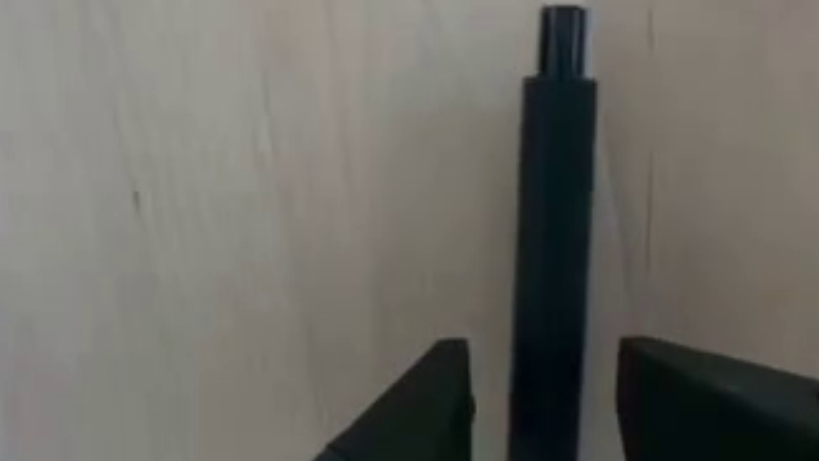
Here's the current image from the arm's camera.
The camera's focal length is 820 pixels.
To bring the fingertips to the black pen, the gripper must move 0 cm right, 0 cm up and 1 cm forward.
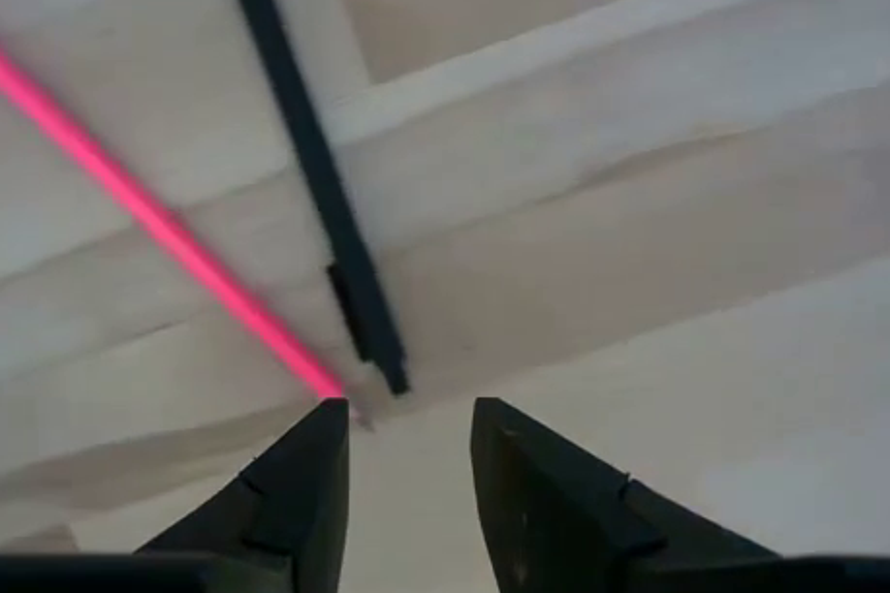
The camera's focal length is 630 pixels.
To bring the fingertips to the pink pencil at (127, 187), the gripper must move 8 cm left, 3 cm up and 8 cm forward.
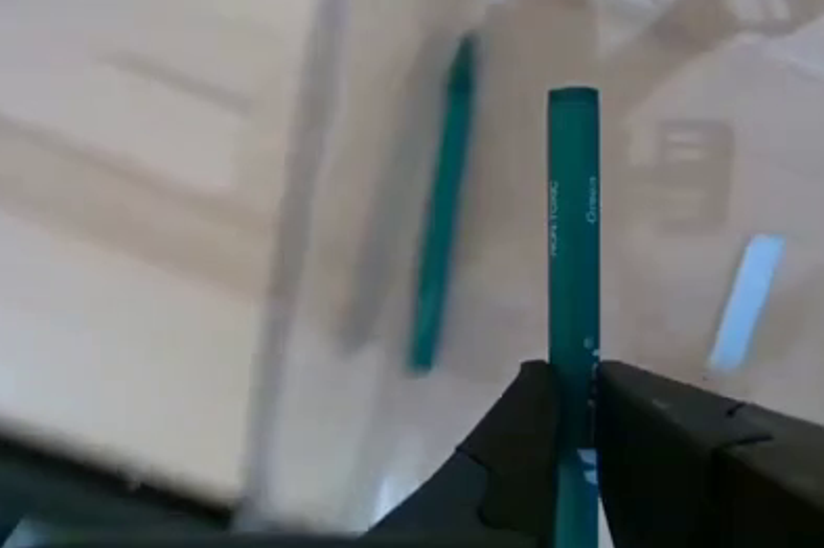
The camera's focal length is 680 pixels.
To bring the fingertips to the green pen at (569, 272), the gripper must move 0 cm left, 2 cm up and 0 cm back.
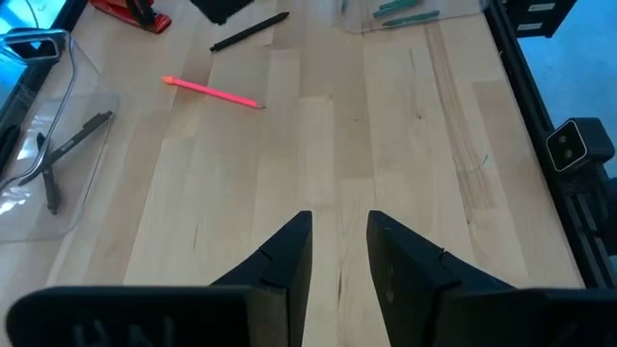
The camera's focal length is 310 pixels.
To bring the fingertips to the pink-red stick at (213, 92), the gripper must move 16 cm left, 2 cm up and 38 cm forward.
